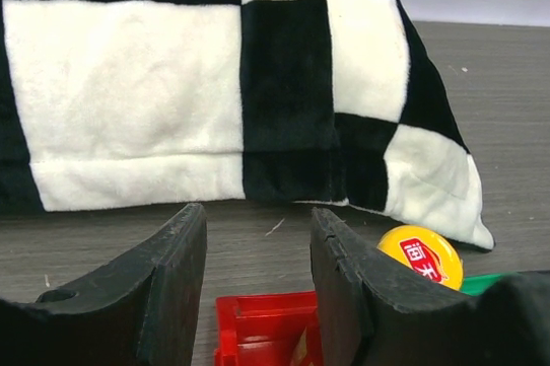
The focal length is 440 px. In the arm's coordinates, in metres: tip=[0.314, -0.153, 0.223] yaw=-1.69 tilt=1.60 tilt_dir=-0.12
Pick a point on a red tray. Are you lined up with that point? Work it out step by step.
Red tray: at (263, 320)
Going straight down, the gripper lands at: (227, 350)
Offset right in the image ≈ 0.026 m
Offset up in the image ≈ 0.034 m
Image right, in the arm's axes = (cos(yaw), sin(yaw)) = (cos(-1.69), sin(-1.69)) = (-0.119, -0.993)
Image up, in the arm's axes = (-sin(yaw), cos(yaw)) = (0.993, -0.119)
Move = offset right × image right + offset up × image up = 0.026 × (-0.119, -0.993) + 0.034 × (0.993, -0.119) = (0.031, -0.030) m
Goal = tip + move = (0.314, -0.153) + (0.031, -0.030) = (0.345, -0.183) m
Distance to move = √(0.031² + (-0.030)²) = 0.043 m
Lined up (within 0.02 m)? 0.043 ≥ 0.02, so no
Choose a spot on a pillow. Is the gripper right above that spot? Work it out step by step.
Pillow: at (92, 64)
Going straight down, the gripper lands at: (227, 350)
Offset right in the image ≈ -0.098 m
Offset up in the image ≈ 0.144 m
Image right, in the arm's axes = (cos(yaw), sin(yaw)) = (cos(-1.69), sin(-1.69)) = (-0.119, -0.993)
Image up, in the arm's axes = (-sin(yaw), cos(yaw)) = (0.993, -0.119)
Move = offset right × image right + offset up × image up = -0.098 × (-0.119, -0.993) + 0.144 × (0.993, -0.119) = (0.155, 0.080) m
Goal = tip + move = (0.314, -0.153) + (0.155, 0.080) = (0.469, -0.073) m
Distance to move = √(0.155² + 0.080²) = 0.174 m
Lined up (within 0.02 m)? 0.174 ≥ 0.02, so no
